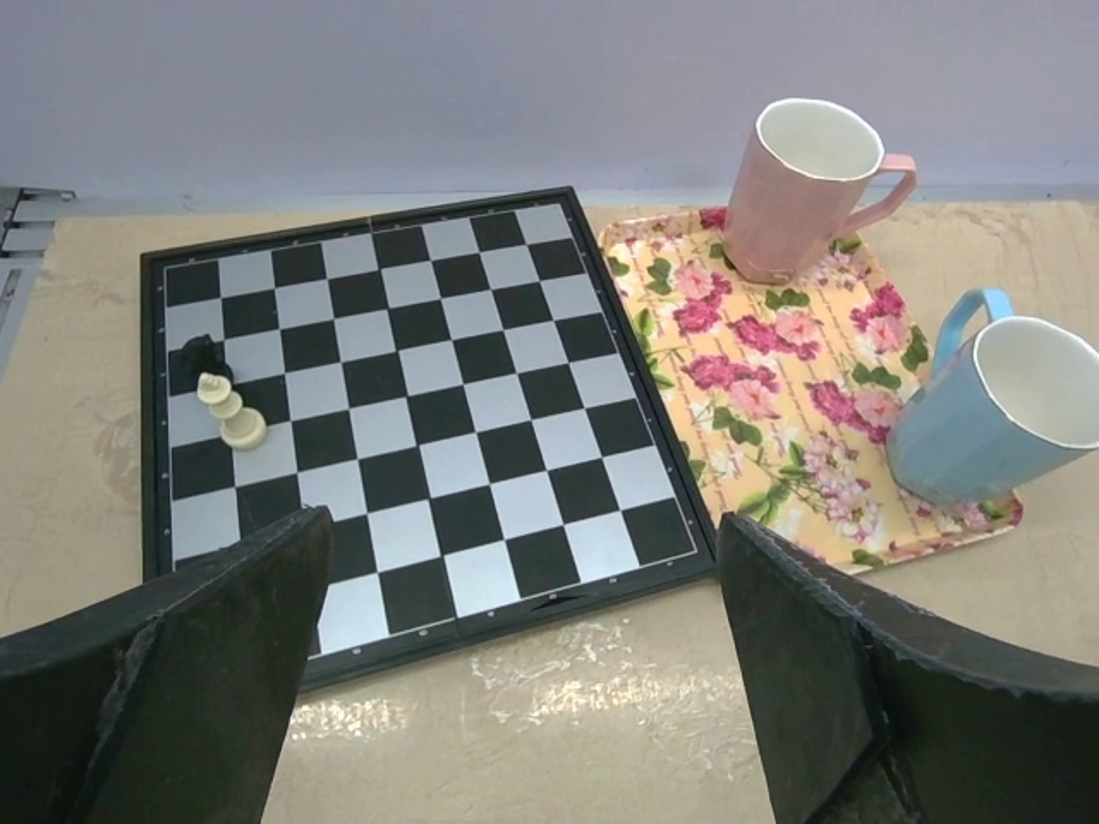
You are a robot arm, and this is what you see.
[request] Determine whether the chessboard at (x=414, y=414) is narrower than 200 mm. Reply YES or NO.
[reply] NO
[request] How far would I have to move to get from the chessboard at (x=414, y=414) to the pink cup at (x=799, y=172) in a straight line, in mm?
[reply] The segment joining the chessboard at (x=414, y=414) and the pink cup at (x=799, y=172) has a length of 281 mm.
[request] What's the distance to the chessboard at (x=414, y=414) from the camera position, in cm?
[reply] The chessboard at (x=414, y=414) has a depth from the camera of 41.8 cm.
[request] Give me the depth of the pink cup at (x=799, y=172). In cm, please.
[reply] In this image, the depth of the pink cup at (x=799, y=172) is roughly 41.0 cm.
